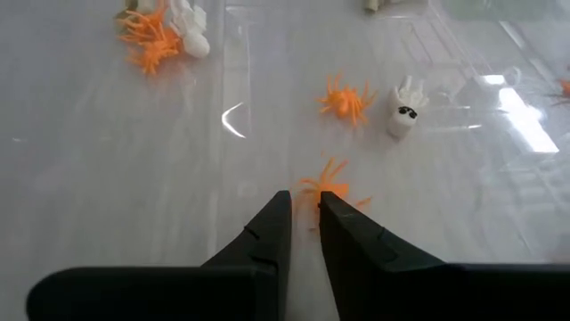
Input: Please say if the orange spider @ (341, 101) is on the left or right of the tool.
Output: Right
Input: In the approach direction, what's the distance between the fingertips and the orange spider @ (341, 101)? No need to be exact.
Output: 5 cm
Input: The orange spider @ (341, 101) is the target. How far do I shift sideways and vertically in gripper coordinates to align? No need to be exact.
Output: 2 cm to the right; 3 cm up
